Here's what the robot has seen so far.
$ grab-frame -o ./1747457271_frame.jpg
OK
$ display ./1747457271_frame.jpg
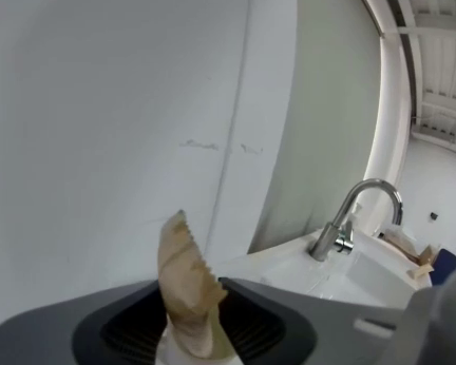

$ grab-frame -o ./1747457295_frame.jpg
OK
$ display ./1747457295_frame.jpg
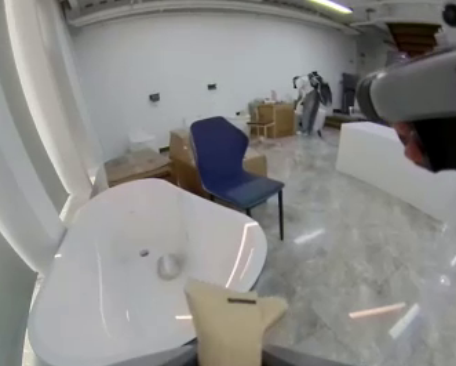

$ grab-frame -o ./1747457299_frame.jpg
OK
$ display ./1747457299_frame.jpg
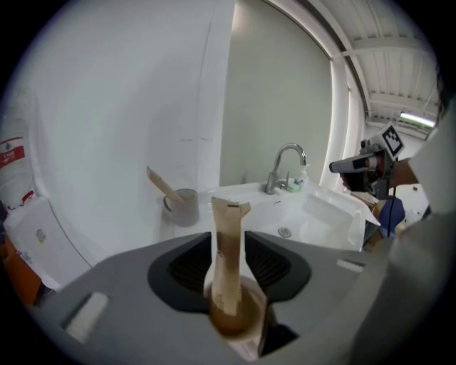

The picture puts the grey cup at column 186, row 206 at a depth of 11.1 in.
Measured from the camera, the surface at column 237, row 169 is 25.1 in away.
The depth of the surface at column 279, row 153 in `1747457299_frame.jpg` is 17.6 in.
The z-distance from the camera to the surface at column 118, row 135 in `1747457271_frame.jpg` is 5.1 in.
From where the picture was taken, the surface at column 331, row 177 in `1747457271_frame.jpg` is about 30.5 in away.
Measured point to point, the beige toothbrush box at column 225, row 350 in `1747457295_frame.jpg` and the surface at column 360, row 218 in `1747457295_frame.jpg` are 92.7 in apart.
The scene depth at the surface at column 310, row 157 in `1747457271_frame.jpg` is 23.7 in.
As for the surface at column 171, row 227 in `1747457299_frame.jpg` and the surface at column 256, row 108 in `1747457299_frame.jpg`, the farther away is the surface at column 256, row 108 in `1747457299_frame.jpg`.
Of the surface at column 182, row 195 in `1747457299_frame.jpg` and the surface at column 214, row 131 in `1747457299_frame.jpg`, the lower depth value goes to the surface at column 182, row 195 in `1747457299_frame.jpg`.
